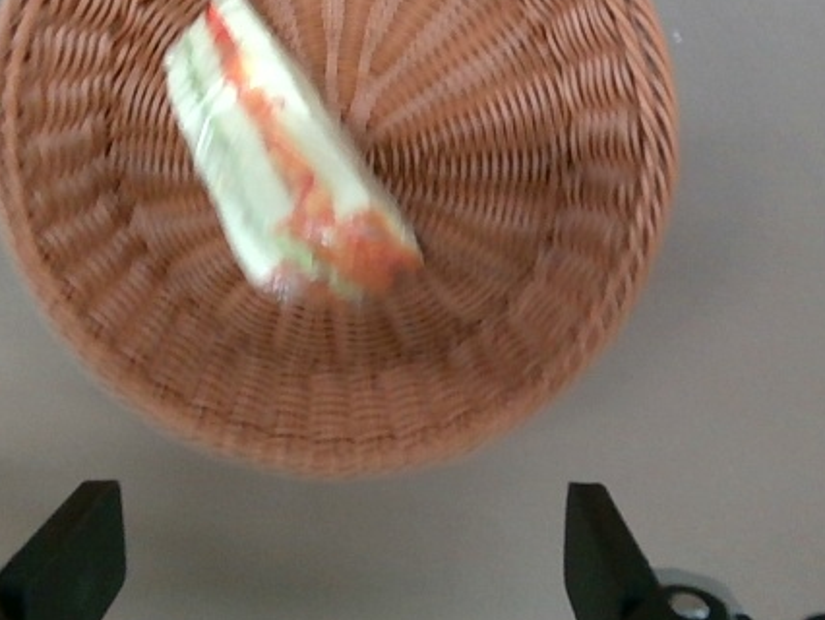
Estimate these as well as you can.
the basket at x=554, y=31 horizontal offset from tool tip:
7.9 cm right
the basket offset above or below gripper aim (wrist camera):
12.0 cm up
